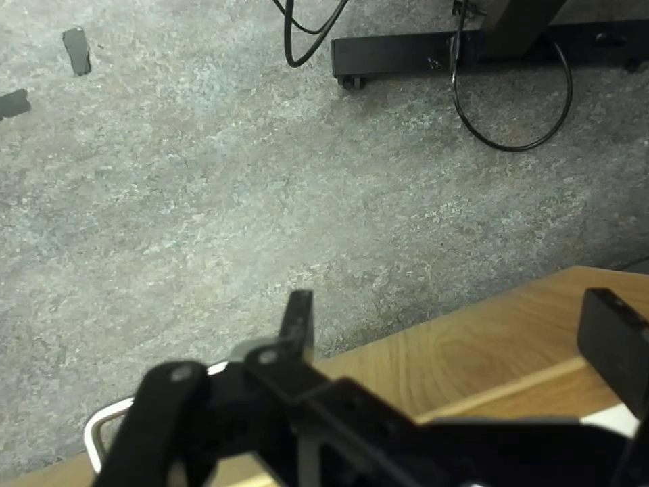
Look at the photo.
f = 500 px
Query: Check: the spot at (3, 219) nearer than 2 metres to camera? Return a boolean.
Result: True
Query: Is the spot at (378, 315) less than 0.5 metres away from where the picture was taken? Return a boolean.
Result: False
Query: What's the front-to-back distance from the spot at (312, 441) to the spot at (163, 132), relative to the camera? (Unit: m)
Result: Roughly 0.953 metres.
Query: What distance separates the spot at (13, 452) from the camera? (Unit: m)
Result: Roughly 1.083 metres.
